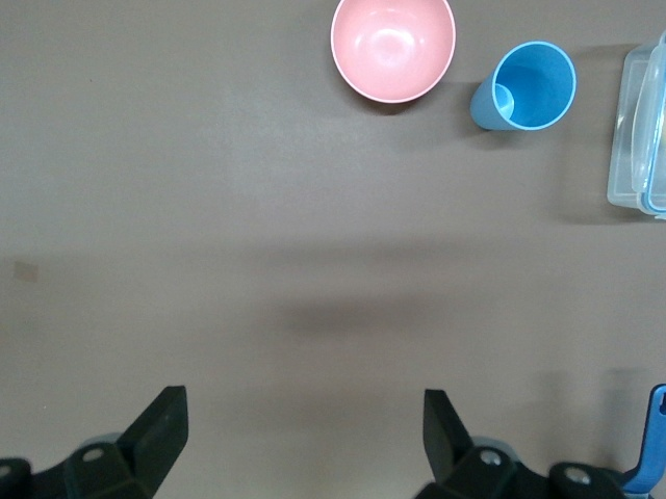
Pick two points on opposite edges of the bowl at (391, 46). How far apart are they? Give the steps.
Physical size ≈ 13.1 cm
Opposite edges: (332, 51), (453, 51)
Size in pixels = 453 − 332 = 121 px
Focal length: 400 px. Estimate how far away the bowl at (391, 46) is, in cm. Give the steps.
Depth = focal length × physical size / size in pixels = 400 × 13.1 / 121 = 43.3 cm
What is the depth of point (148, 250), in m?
0.519
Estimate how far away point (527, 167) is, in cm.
50.7
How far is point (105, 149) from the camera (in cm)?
49.8
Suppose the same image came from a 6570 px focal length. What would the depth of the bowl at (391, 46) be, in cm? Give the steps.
Depth = focal length × physical size / size in pixels = 6570 × 13.1 / 121 = 711.3 cm
